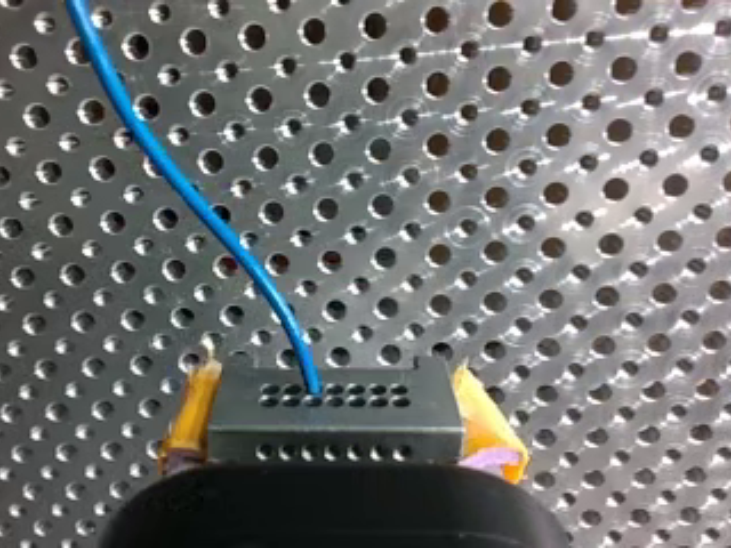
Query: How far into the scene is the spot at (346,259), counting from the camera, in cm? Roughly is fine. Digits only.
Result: 26
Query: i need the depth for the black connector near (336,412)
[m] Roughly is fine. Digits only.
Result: 0.11
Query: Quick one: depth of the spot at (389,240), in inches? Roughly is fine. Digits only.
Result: 10
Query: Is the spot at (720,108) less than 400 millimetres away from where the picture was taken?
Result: yep
